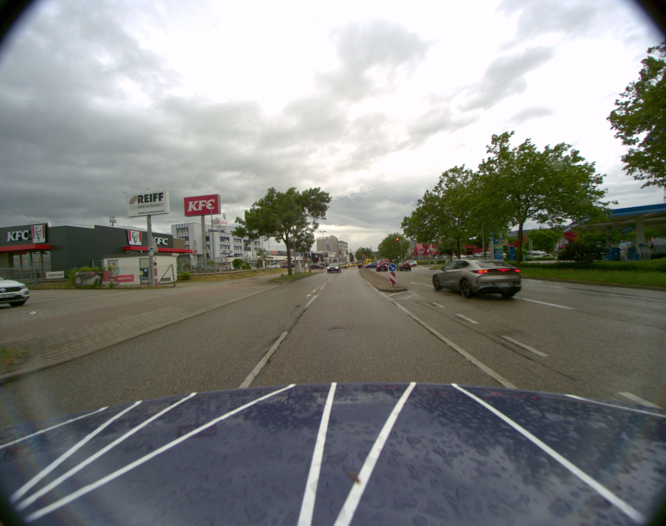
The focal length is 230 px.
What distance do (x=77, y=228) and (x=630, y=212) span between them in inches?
2098

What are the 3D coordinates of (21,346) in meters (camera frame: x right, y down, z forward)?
(-6.45, 1.67, 4.82)

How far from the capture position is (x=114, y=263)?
66.3 ft

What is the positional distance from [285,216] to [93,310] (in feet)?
40.8

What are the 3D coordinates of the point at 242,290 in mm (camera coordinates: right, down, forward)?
(-5809, 1565, 14869)

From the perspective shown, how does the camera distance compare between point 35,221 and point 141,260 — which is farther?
point 35,221

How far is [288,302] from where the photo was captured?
1022 cm

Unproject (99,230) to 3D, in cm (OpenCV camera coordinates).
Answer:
(-2586, -388, 2575)

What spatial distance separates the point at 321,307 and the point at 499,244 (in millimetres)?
35491

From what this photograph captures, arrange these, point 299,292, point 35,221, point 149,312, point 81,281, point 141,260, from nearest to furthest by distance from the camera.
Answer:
point 149,312, point 299,292, point 81,281, point 141,260, point 35,221

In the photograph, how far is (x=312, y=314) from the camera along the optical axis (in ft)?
25.4

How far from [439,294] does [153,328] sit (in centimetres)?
1115

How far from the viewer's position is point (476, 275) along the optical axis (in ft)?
28.6

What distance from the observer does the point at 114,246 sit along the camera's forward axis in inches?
1068

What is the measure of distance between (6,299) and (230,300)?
25.0ft

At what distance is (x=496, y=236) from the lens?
29.0 meters

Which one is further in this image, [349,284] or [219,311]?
[349,284]

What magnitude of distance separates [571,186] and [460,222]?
641 inches

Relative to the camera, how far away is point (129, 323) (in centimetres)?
671

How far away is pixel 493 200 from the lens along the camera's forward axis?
21281mm

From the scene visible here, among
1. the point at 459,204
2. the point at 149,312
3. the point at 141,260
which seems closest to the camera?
the point at 149,312

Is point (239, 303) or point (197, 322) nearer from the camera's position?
point (197, 322)

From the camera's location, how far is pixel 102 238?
2600 centimetres
